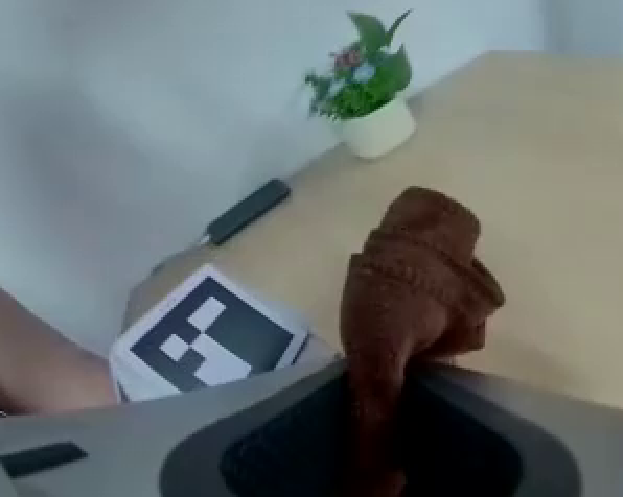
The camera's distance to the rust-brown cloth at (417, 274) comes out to 9.6 centimeters.
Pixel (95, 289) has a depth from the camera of 55.0 centimeters.
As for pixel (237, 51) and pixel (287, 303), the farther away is pixel (237, 51).
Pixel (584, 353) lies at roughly 18.4 centimeters from the camera.
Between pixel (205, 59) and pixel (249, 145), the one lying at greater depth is pixel (249, 145).
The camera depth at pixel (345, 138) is 51.8 centimeters.
